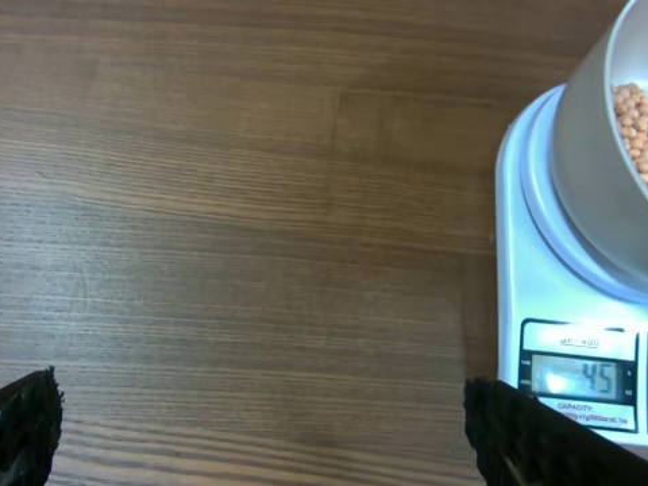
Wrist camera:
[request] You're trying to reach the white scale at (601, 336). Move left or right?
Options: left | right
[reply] right
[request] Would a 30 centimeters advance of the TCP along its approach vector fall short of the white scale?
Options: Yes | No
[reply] No
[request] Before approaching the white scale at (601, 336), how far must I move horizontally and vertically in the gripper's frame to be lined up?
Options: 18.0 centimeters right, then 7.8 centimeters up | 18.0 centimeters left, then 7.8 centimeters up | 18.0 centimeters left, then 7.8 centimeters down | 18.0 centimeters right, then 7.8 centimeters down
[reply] 18.0 centimeters right, then 7.8 centimeters down
